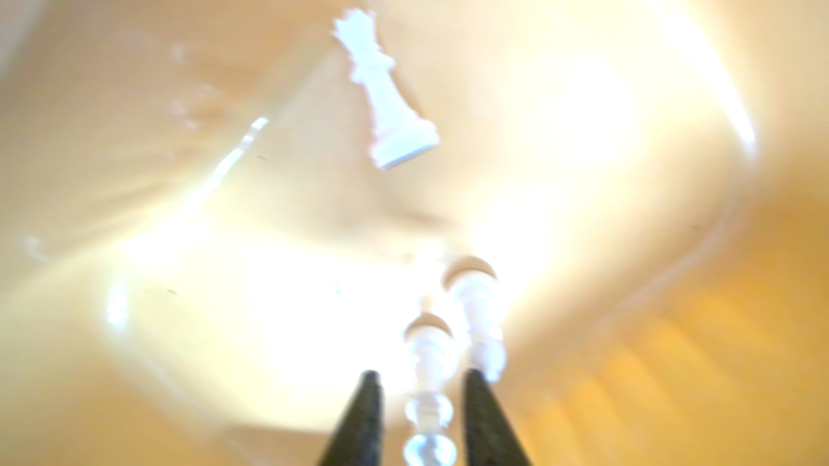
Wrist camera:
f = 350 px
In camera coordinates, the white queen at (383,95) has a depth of 9.6 cm.
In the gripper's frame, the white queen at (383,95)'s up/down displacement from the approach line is 6.7 cm up.
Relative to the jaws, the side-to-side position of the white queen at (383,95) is 1.0 cm to the left.
